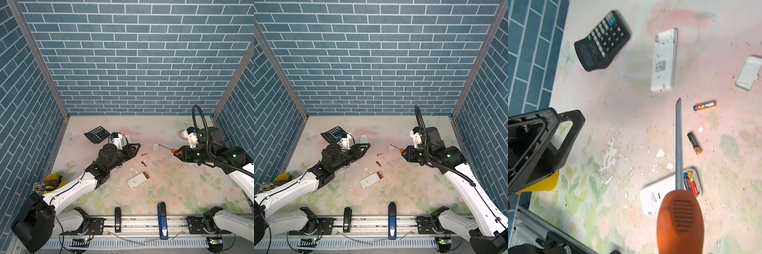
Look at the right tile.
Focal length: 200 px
**Measure how far the spot at (x=614, y=209) and the screwdriver seen at (x=679, y=220) are from each other.
[A] 21.0 centimeters [B] 10.3 centimeters [C] 42.5 centimeters [D] 86.4 centimeters**
C

**Estimate the distance that separates the spot at (x=594, y=212) and the spot at (x=730, y=218).
[A] 34.5 centimeters [B] 56.1 centimeters [C] 91.2 centimeters**
A

**how far away is the screwdriver seen at (x=679, y=220) from the camera in this shot
[A] 7.9 centimeters [B] 4.1 centimeters [C] 15.5 centimeters [D] 30.2 centimeters**
A

